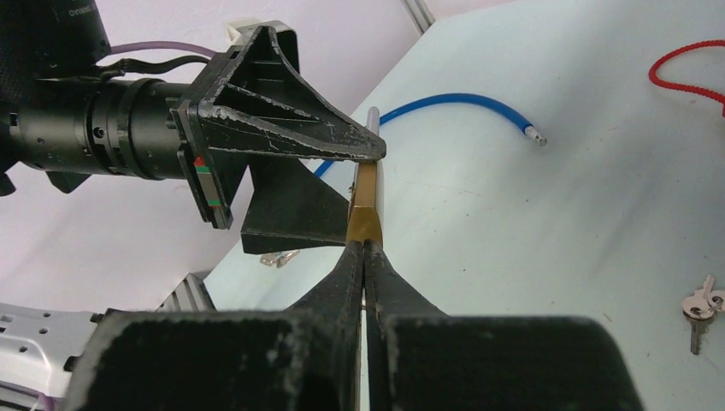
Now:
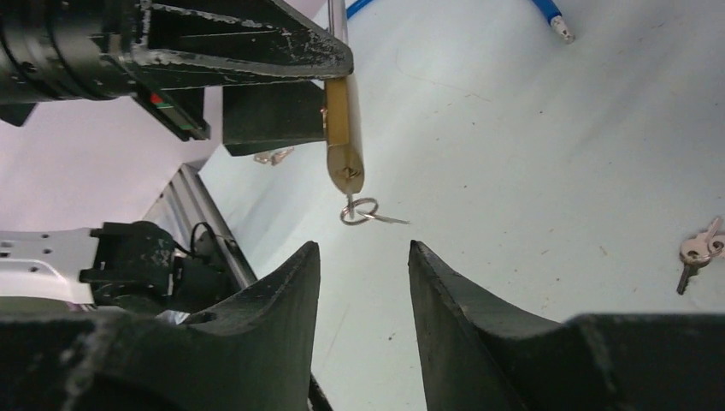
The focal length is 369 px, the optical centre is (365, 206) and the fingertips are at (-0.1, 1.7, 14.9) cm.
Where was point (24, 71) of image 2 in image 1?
[93, 136]
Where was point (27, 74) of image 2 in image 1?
[94, 140]
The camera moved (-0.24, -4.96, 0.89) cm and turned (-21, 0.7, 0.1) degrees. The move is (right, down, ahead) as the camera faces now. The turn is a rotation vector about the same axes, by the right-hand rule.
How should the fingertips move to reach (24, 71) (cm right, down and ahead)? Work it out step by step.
In image 1: (93, 136)
Lens distortion: small
With the camera's turn undone = (93, 136) rotated by (21, -0.7, -0.1) degrees = (42, -23)
Parallax in y = -23 - 71 = -94 px
Pixels from centre = -23 - 206 = -229 px
Depth = (focal length * move down - pixels from centre * move ahead) / parallax = (369 * (-4.96) - (-229) * 0.89) / (-94) = (-1830.24 - (-203.81)) / (-94) = -1626.43 / (-94) = 17.3 cm
Right of the camera: about -16.2 cm
Down from the camera: about -6.4 cm
Offset = (right, down, depth) - fingertips = (-16.2, -6.4, 17.3) - (-0.1, 1.7, 14.9) = (-16.1, -8.1, 2.4) cm
Between the fingers? no
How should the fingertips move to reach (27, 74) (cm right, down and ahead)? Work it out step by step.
In image 1: (94, 140)
Lens distortion: small
With the camera's turn undone = (94, 140) rotated by (21, -0.7, -0.1) degrees = (45, -18)
Parallax in y = -18 - 74 = -92 px
Pixels from centre = -18 - 206 = -224 px
Depth = (focal length * move down - pixels from centre * move ahead) / parallax = (369 * (-4.96) - (-224) * 0.89) / (-92) = (-1830.24 - (-199.36)) / (-92) = -1630.88 / (-92) = 17.7 cm
Right of the camera: about -16.4 cm
Down from the camera: about -6.4 cm
Offset = (right, down, depth) - fingertips = (-16.4, -6.4, 17.7) - (-0.1, 1.7, 14.9) = (-16.3, -8.1, 2.8) cm
Between the fingers? no
